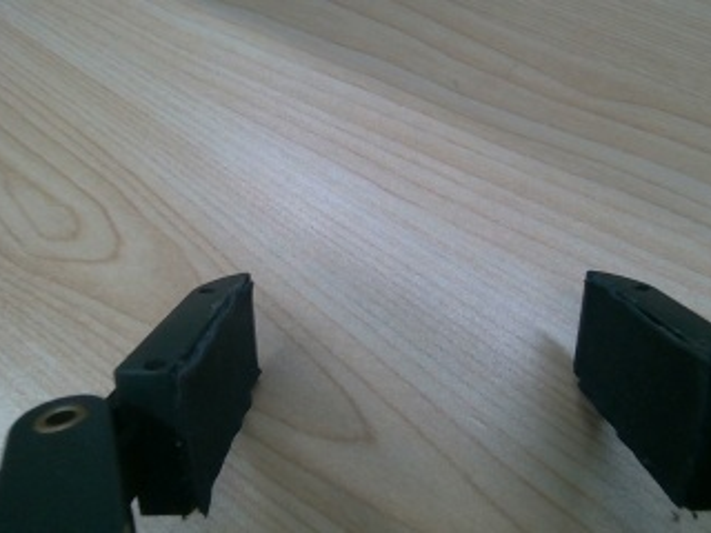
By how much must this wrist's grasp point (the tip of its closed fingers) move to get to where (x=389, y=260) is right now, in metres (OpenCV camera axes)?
(-0.004, -0.008, 0.020)

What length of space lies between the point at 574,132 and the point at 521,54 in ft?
0.128

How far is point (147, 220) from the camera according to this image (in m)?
0.141

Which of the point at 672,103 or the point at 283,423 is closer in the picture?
the point at 283,423

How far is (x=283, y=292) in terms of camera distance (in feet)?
0.421

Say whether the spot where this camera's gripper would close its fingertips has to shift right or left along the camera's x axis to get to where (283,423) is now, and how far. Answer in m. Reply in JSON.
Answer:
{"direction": "left", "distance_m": 0.030}

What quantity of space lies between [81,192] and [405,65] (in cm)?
11.3

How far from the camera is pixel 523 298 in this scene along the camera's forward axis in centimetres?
12.5

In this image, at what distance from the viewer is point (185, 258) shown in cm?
13.4

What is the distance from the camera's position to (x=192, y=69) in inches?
6.75

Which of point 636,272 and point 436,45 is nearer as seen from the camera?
point 636,272

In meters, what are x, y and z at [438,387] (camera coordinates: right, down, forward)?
(0.020, 0.029, 0.115)

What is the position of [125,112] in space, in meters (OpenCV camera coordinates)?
(-0.076, -0.051, 0.162)

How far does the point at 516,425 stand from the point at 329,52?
5.45 inches

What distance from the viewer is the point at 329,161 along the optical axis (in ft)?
0.490

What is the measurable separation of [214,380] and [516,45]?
0.162 metres

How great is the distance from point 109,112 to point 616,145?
0.541 ft

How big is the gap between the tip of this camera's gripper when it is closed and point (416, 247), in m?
0.025

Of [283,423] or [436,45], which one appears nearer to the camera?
[283,423]

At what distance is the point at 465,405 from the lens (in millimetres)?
112

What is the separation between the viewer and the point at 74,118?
0.531ft

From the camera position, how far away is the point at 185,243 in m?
0.137

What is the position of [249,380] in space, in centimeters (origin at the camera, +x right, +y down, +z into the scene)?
(-1.9, 2.0, 8.7)

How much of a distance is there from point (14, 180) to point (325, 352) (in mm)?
111

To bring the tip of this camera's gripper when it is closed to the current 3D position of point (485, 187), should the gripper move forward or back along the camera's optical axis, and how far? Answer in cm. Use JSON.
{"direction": "forward", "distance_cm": 3.0}
